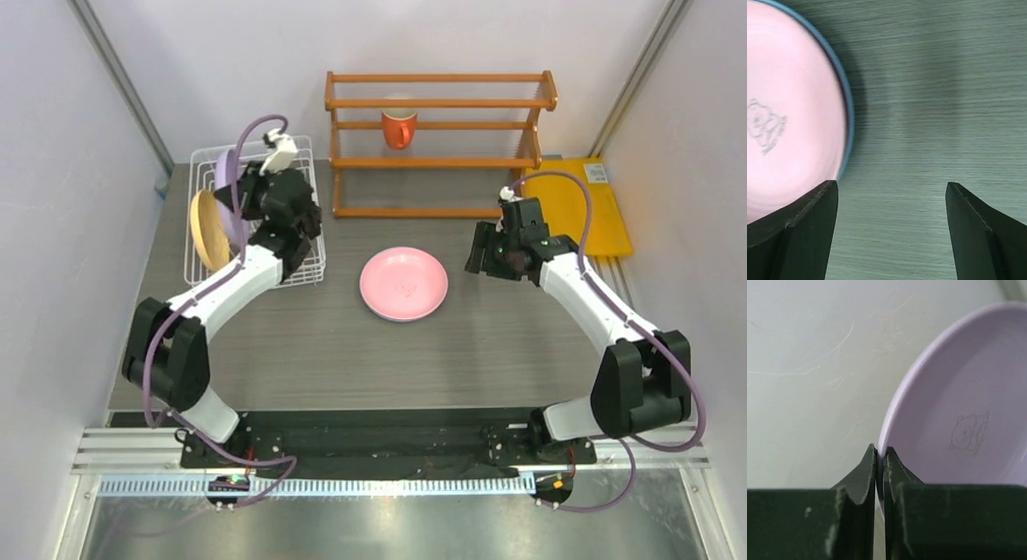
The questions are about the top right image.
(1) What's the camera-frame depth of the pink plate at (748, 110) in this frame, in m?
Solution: 0.279 m
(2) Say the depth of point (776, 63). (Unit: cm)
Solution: 26.0 cm
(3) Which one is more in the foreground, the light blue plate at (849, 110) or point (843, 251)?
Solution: the light blue plate at (849, 110)
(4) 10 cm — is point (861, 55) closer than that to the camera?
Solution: no
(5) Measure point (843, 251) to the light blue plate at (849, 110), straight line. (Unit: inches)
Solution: 6.0 in
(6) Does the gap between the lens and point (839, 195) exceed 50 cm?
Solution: no
